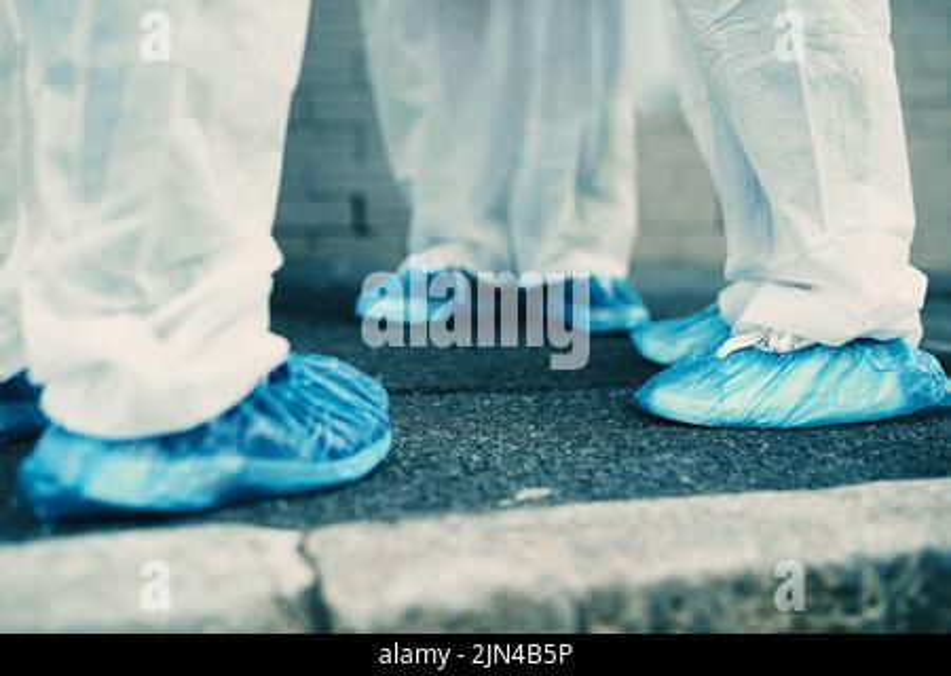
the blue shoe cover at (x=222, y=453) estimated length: 11.4 inches
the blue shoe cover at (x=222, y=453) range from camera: 45.4 inches
